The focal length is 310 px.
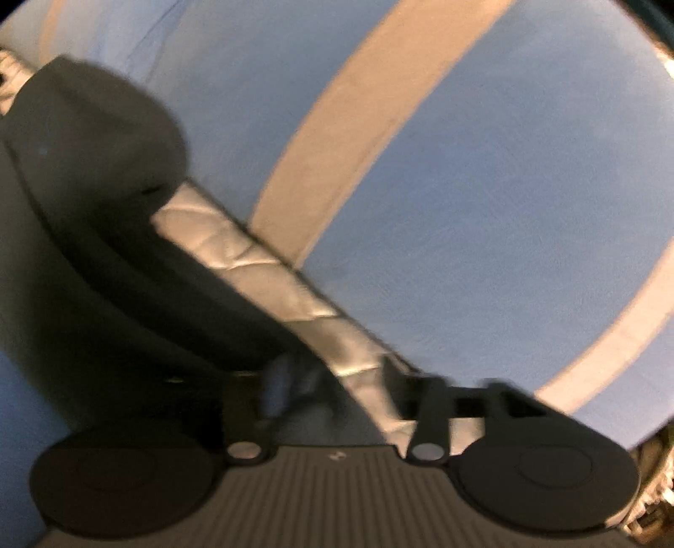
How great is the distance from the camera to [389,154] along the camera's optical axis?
14.4 cm

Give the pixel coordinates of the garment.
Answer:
(97, 211)

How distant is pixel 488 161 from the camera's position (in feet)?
0.430

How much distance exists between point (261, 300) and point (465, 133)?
15.0 cm

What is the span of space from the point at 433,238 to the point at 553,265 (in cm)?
7.0

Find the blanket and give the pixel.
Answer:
(485, 211)

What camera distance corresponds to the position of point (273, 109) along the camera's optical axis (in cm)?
14.9

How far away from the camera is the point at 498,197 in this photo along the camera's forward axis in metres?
0.136

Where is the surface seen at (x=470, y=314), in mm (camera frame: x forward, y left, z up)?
(165, -77, -17)

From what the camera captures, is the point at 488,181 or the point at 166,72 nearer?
the point at 488,181

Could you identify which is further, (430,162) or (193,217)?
(193,217)

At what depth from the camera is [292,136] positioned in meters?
0.153

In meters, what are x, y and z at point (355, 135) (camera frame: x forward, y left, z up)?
(0.144, -0.010, 0.074)

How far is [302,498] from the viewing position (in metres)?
0.045

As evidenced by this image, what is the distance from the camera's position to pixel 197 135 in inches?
6.65

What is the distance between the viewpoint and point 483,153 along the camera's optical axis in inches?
5.12

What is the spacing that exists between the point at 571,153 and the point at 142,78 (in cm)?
28.8

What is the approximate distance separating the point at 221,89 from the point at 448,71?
12.6 cm

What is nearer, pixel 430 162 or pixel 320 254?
pixel 430 162
